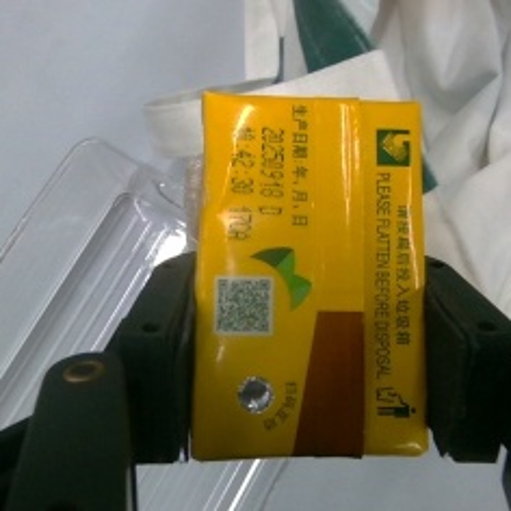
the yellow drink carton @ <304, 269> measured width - 4.1 cm
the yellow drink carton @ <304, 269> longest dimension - 6.4 cm
